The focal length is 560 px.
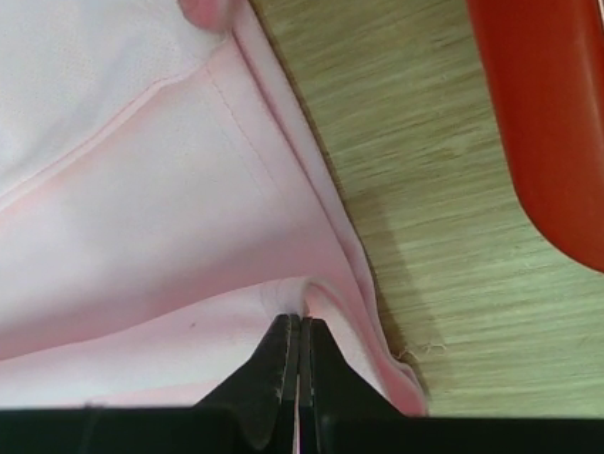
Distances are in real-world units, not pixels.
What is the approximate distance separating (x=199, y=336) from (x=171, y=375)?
0.024 metres

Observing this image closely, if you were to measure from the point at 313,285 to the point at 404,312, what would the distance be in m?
0.035

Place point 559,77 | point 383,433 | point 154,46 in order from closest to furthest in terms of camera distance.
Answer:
point 383,433, point 559,77, point 154,46

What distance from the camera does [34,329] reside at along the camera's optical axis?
9.91 inches

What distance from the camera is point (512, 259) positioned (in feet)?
0.545

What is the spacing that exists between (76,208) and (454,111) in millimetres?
144

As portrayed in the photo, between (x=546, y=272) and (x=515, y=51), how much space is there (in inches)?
4.35

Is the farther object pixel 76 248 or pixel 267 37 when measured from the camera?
pixel 76 248

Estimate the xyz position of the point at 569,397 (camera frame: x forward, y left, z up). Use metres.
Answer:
(0.179, -0.089, -0.057)

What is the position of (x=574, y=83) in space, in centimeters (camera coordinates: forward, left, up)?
(7.0, -3.4, 1.8)

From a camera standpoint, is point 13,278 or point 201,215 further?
point 13,278

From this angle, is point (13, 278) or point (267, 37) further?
point (13, 278)

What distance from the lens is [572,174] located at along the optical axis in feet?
0.243

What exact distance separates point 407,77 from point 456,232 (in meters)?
0.048

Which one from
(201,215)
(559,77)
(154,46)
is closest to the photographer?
(559,77)

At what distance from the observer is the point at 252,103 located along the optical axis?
171mm

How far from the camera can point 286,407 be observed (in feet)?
0.277

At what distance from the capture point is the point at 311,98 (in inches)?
6.52

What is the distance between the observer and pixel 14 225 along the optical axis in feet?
0.752

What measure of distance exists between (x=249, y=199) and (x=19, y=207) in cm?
10.3

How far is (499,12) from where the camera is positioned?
69 mm

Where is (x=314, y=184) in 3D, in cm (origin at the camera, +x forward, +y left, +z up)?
(17.5, -0.4, 1.3)

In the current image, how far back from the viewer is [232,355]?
7.80 inches
